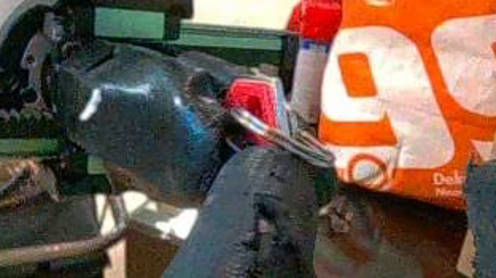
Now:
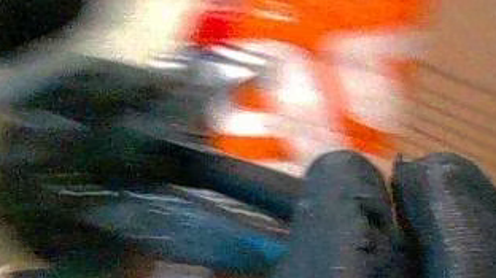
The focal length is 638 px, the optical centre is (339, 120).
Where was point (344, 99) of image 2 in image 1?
[444, 82]
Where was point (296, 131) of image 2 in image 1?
[395, 115]
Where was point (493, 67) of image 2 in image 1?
out of view
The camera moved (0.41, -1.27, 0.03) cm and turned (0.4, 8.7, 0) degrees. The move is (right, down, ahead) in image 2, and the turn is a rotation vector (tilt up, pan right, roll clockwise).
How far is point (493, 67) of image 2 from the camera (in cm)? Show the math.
Same point in image 1: out of view, so can't triangulate
Depth ≈ 55.8 cm
